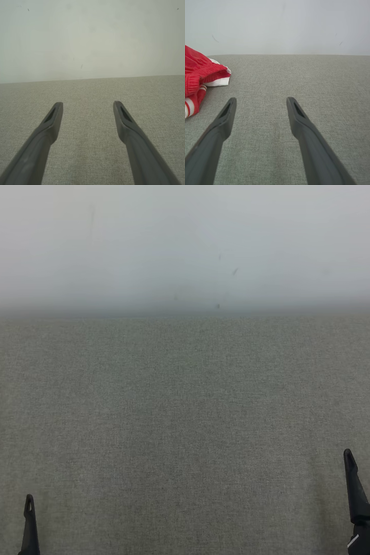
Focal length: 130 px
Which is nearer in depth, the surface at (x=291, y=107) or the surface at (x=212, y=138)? the surface at (x=212, y=138)
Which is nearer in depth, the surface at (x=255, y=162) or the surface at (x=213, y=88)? the surface at (x=255, y=162)
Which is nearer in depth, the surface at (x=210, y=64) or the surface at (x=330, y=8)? the surface at (x=210, y=64)
